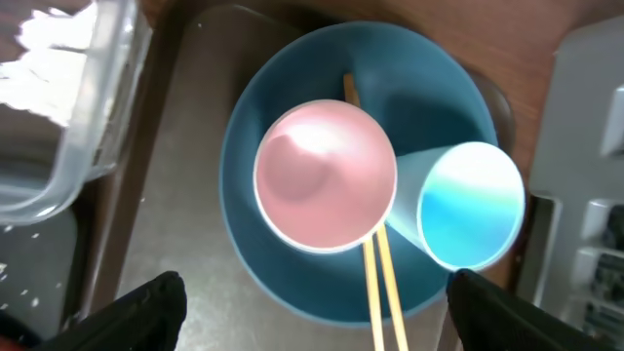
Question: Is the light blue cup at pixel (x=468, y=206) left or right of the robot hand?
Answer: right

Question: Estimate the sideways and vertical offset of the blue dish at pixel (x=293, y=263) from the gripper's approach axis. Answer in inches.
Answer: 0.6 left; 3.5 down

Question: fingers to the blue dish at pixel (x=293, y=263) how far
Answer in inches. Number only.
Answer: 5.6

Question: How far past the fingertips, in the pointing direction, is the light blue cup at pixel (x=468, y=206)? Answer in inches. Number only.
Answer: 4.8

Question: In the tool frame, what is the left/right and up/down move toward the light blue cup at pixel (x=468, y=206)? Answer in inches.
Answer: 4.3 right; 1.8 down

